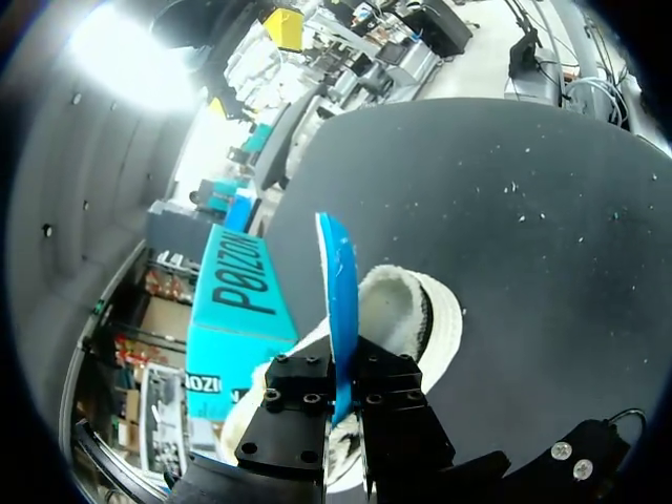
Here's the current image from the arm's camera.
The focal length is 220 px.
### What's nearer the camera in this picture, the insole located at (337, 294) or the spot at (429, 81)?
A: the insole located at (337, 294) B: the spot at (429, 81)
A

### Check if the spot at (377, 128) is closer to camera than the shoe located at (415, 310).
A: Yes B: No
B

### Let me know the depth of the spot at (408, 235).
A: 20 centimetres B: 10 centimetres
A

### From the camera, how far is the spot at (290, 256)?
A: 23 centimetres B: 76 centimetres C: 41 centimetres
C

### Are the camera and the spot at (158, 310) separated by more than 100 centimetres?
A: No B: Yes
B

### From the camera's viewpoint, is the spot at (232, 153) closer in than the spot at (269, 192)?
A: No B: Yes
A

